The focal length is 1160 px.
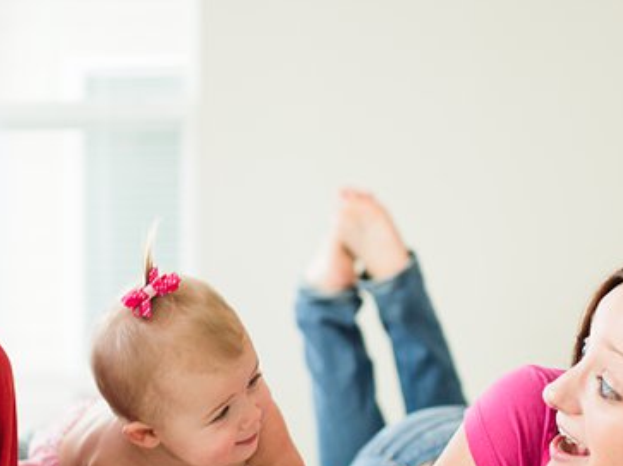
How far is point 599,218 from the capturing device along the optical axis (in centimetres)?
327

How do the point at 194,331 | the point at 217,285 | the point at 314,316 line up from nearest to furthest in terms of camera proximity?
the point at 194,331, the point at 314,316, the point at 217,285

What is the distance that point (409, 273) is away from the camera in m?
2.35

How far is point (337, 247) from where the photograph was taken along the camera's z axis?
94.4 inches

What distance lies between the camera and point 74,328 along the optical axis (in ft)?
10.8

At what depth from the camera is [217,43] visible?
3274 millimetres

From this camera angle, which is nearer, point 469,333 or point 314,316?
point 314,316

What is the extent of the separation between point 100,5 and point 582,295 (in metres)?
1.57

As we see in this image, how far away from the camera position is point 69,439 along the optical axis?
5.46 ft

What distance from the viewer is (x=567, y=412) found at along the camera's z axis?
125cm

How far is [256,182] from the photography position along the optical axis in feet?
10.7

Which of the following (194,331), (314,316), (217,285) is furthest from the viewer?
(217,285)

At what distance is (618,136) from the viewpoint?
10.8 feet

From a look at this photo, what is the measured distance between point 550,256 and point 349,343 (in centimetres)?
102

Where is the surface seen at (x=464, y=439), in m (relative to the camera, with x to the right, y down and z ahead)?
(0.17, 0.24, 1.33)

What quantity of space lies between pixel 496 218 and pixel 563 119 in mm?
321

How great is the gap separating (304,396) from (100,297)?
2.14 ft

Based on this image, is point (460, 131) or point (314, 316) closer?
point (314, 316)

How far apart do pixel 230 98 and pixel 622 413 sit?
221 cm

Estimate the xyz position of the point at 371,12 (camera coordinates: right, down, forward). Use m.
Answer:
(0.16, -0.60, 3.29)

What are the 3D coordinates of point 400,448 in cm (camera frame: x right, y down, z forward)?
(16, 38, 208)

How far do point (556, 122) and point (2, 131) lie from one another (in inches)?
61.1
